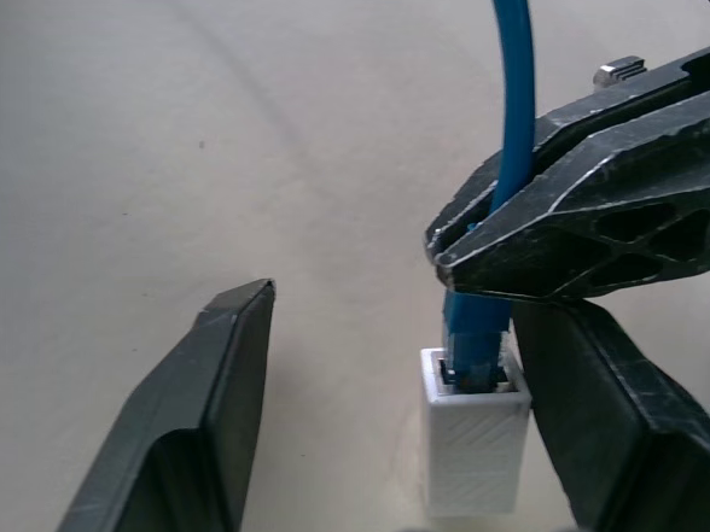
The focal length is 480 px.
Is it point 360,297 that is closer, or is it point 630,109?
point 630,109

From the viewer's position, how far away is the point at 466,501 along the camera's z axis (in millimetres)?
110

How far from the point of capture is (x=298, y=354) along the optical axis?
11.5cm

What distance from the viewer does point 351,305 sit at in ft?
0.426

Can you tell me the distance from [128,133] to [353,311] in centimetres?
7.4

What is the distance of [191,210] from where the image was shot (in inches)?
4.70

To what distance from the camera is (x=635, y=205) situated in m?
0.067

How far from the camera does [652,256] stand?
2.84 inches

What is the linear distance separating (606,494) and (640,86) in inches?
2.65

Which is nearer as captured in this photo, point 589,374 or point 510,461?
point 589,374

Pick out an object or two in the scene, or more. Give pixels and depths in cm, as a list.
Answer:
- white coupler [475, 444]: 10.0 cm

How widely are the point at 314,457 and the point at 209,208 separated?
0.066 metres

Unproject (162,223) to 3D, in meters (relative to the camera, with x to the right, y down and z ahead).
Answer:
(-0.046, -0.010, 0.114)

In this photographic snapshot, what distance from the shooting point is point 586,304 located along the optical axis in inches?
3.06

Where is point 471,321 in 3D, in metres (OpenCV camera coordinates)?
(0.021, 0.010, 0.087)

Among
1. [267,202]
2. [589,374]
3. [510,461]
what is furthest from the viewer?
[267,202]

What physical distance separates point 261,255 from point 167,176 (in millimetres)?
31

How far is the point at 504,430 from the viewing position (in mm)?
97
